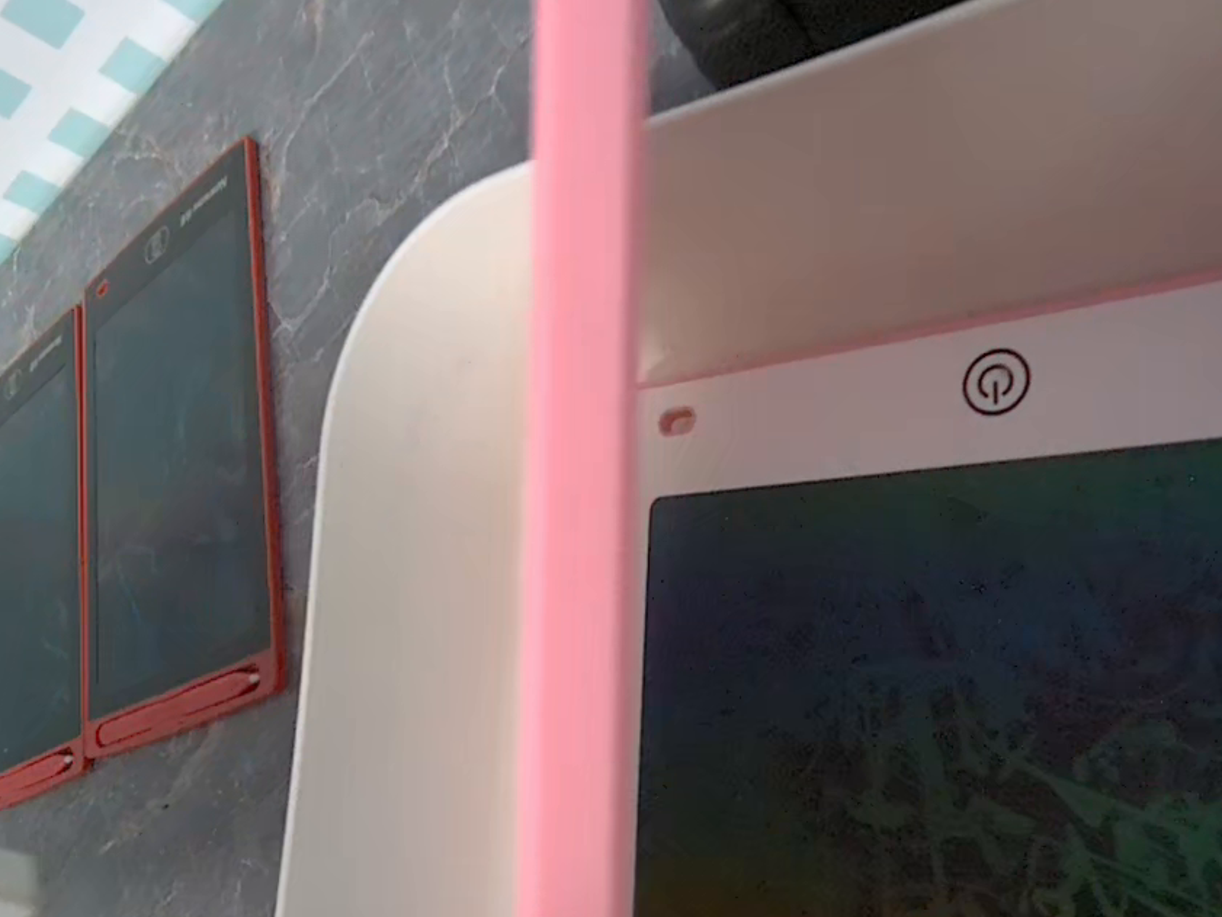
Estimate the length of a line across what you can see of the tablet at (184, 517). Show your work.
Real size ≈ 22.4 cm
Edge pixels: (183, 192), (185, 729)
Size in the image = √((185 - 183)² + (729 - 192)²) = 537 px
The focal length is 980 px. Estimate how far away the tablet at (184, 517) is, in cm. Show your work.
Distance from the camera = focal length × real size / size in the image = 980 × 22.4 / 537 = 40.9 cm
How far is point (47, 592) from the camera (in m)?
0.486
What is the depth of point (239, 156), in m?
0.415
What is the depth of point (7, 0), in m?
0.480
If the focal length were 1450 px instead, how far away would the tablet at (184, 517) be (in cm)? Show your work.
Distance from the camera = focal length × real size / size in the image = 1450 × 22.4 / 537 = 60.5 cm
